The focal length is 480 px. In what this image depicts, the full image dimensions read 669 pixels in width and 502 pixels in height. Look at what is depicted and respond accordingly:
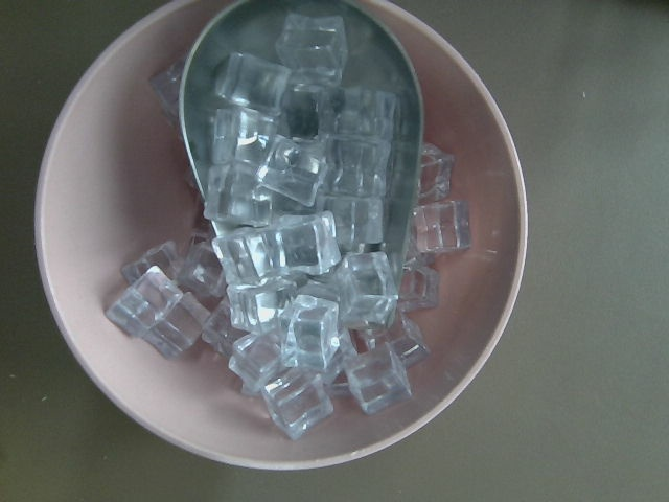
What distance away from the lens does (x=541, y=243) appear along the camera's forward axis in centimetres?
30.0

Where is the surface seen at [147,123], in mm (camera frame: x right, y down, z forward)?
(-93, -62, 240)

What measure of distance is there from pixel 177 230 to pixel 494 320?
0.18 meters

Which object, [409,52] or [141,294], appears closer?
[409,52]

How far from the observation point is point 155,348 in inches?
9.46

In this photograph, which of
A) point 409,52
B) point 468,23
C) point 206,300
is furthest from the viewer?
point 468,23

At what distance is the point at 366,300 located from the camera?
0.671ft

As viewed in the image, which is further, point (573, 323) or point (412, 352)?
point (573, 323)

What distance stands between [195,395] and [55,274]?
8.5 centimetres

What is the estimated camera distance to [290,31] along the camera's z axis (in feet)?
0.67

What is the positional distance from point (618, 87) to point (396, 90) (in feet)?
0.57

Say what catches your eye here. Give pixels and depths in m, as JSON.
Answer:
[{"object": "metal scoop", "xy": [204, 74], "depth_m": 0.204}]

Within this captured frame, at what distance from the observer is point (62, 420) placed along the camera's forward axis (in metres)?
0.30

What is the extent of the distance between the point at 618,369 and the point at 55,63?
0.40 meters

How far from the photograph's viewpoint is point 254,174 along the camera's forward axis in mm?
208

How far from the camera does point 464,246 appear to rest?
24.2cm

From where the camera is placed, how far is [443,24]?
292mm

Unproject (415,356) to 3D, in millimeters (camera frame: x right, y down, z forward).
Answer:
(38, 51, 232)
